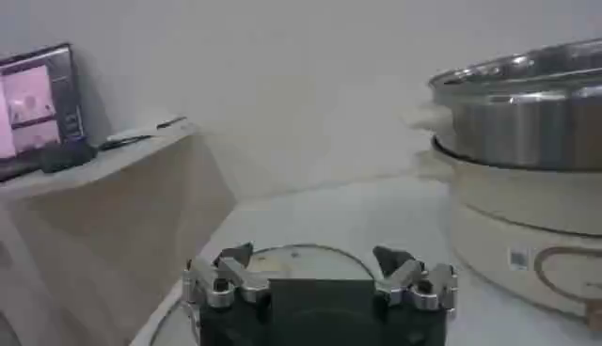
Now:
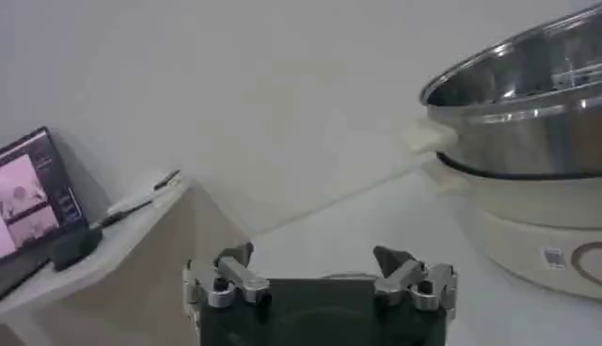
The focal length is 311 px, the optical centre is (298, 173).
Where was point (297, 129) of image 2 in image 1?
[308, 102]
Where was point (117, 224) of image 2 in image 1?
[113, 149]
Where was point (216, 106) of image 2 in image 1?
[235, 61]
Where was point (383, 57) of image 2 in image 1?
[409, 49]
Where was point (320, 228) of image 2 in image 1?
[306, 203]
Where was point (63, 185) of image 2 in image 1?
[73, 103]
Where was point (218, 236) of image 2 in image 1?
[208, 190]
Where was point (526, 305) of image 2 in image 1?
[481, 302]
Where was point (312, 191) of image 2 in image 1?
[309, 167]
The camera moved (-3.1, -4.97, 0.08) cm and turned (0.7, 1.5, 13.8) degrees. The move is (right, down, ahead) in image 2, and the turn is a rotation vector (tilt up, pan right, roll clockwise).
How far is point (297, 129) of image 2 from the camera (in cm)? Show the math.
In image 1: (308, 102)
Lens distortion: small
Corrected for the turn = (308, 102) rotated by (-0.7, -1.5, -13.8) degrees = (283, 107)
Disparity in y = 107 - 129 = -22 px
Pixels from centre = 107 - 173 = -66 px
Depth = (focal length * move down - pixels from centre * move ahead) / disparity = (311 * (-4.97) - (-66) * 0.08) / (-22) = (-1545.67 - (-5.28)) / (-22) = -1540.39 / (-22) = 70.0 cm
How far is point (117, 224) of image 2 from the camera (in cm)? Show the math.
In image 1: (113, 149)
Lens distortion: small
Corrected for the turn = (113, 149) rotated by (-0.7, -1.5, -13.8) degrees = (102, 199)
Disparity in y = 199 - 224 = -25 px
Pixels from centre = 199 - 173 = 26 px
Depth = (focal length * move down - pixels from centre * move ahead) / disparity = (311 * (-4.97) - 26 * 0.08) / (-25) = (-1545.67 - 2.08) / (-25) = -1547.75 / (-25) = 61.9 cm
